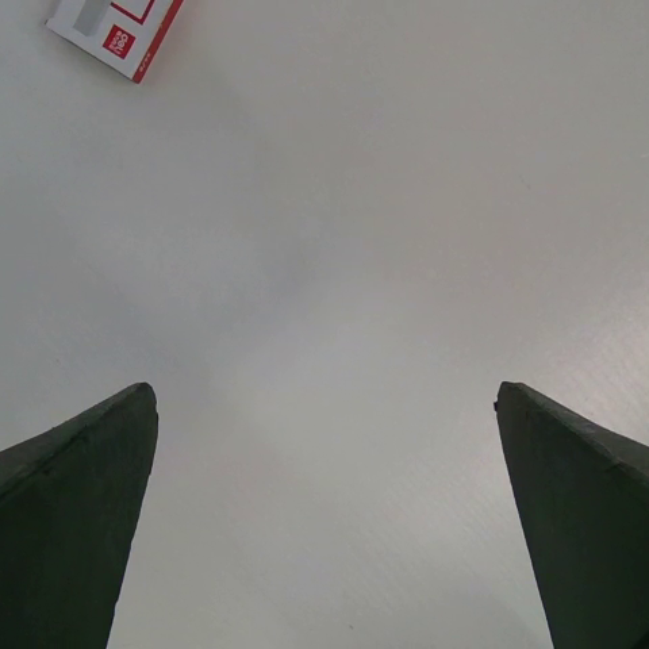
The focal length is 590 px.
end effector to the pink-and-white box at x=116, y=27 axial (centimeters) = 15.5
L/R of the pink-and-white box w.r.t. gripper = left
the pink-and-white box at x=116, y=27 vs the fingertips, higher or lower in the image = higher
